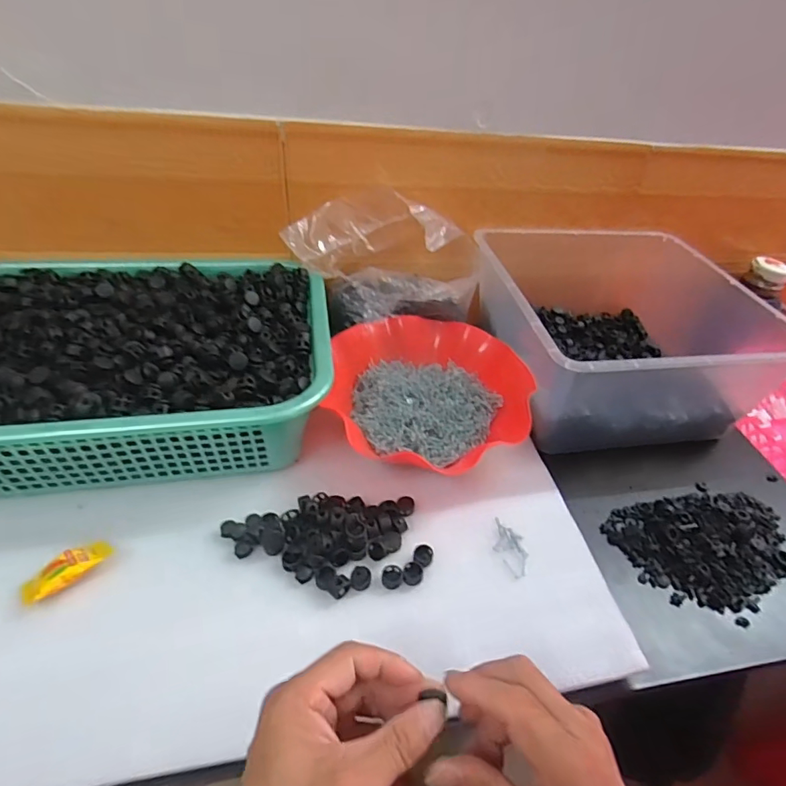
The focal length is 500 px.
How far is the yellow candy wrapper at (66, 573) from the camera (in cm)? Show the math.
Opposite edges: (22, 603), (106, 542)
Actual size ≈ 7.8 cm
Apparent size = √((106 - 22)² + (603 - 542)²) = 104 px
Depth = focal length × actual size / apparent size = 500 × 7.8 / 104 = 37.5 cm
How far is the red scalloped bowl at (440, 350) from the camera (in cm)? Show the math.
Opposite edges: (320, 402), (531, 402)
Actual size ≈ 22.5 cm
Apparent size = 531 - 320 = 211 px
Depth = focal length × actual size / apparent size = 500 × 22.5 / 211 = 53.3 cm
